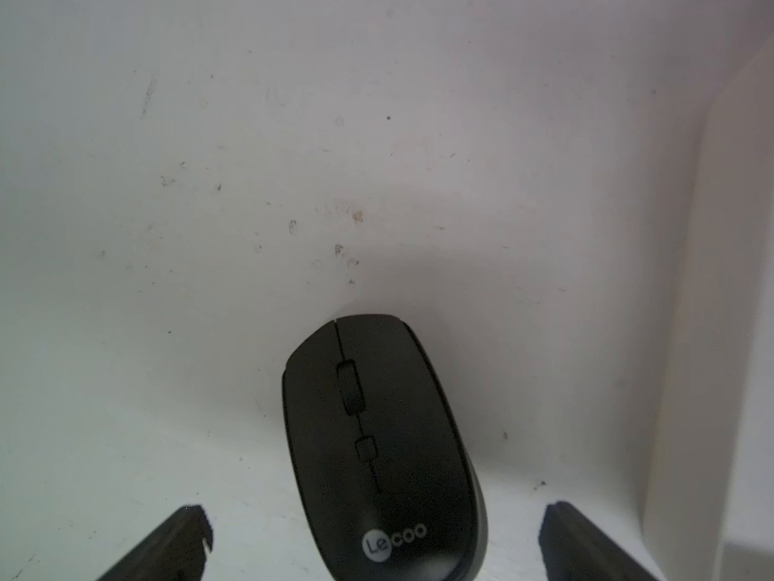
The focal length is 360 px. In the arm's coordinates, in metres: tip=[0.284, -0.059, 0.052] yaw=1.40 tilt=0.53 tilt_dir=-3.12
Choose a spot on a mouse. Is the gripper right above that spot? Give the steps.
Mouse: pixel (383, 467)
Where the gripper would land: (384, 486)
Error right in the image: about 0.000 m
Error up in the image: about 0.005 m
Image right, in the arm's axes = (cos(yaw), sin(yaw)) = (cos(1.40), sin(1.40)) = (0.170, 0.985)
Image up, in the arm's axes = (-sin(yaw), cos(yaw)) = (-0.985, 0.170)
Move = error right * image right + error up * image up = 0.000 * (0.170, 0.985) + 0.005 * (-0.985, 0.170) = (-0.005, 0.001) m
New position = tip + move = (0.284, -0.059) + (-0.005, 0.001) = (0.279, -0.058) m
Distance to move = sqrt((-0.005)^2 + 0.001^2) = 0.005 m
Lined up (within 0.02 m)? 0.005 < 0.02, so yes
